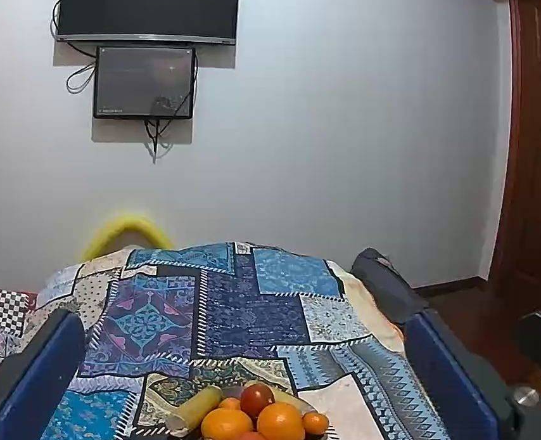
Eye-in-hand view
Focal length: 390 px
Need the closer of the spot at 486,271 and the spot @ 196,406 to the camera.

spot @ 196,406

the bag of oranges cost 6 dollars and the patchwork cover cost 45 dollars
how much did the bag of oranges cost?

6 dollars

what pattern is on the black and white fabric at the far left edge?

checkered

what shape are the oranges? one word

round

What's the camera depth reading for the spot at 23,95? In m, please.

1.3

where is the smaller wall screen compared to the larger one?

right under it

